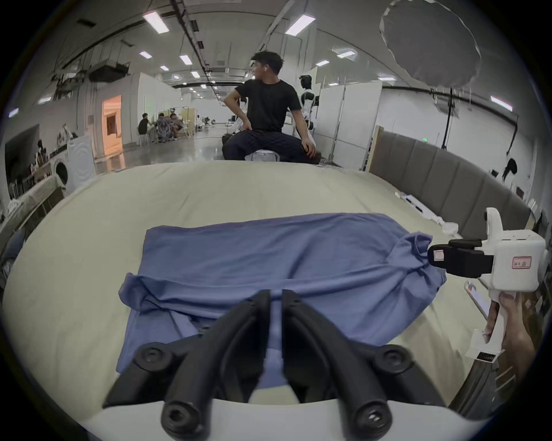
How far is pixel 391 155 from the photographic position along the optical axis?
0.848 meters

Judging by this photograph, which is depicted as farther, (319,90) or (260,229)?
(319,90)

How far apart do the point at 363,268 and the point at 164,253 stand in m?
0.365

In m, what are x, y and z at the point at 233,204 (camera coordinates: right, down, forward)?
(-0.115, -0.045, 0.427)

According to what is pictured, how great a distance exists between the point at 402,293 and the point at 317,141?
4182 millimetres

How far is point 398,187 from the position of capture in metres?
0.833

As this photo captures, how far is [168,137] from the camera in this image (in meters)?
4.565

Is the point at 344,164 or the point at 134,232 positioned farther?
the point at 344,164

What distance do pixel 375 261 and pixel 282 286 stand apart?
21.5 cm

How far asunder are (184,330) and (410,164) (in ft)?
3.837

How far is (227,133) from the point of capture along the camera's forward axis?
335.6cm

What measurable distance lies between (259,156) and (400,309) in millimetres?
1306

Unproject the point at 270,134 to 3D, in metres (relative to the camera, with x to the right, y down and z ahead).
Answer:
(-0.046, -0.719, 1.233)

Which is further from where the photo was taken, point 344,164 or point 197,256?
point 344,164

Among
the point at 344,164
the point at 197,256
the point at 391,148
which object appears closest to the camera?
the point at 197,256

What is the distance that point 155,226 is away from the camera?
306 millimetres

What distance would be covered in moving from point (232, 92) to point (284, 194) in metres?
1.089

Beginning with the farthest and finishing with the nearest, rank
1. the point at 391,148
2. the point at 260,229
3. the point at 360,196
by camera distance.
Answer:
the point at 391,148
the point at 360,196
the point at 260,229

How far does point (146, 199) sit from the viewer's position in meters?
0.399

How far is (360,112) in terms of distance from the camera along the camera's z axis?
7.229ft

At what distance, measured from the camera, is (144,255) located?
23.2 centimetres

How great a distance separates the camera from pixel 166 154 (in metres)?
3.160

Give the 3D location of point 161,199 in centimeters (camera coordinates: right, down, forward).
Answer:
(-34.6, -6.5, 41.0)
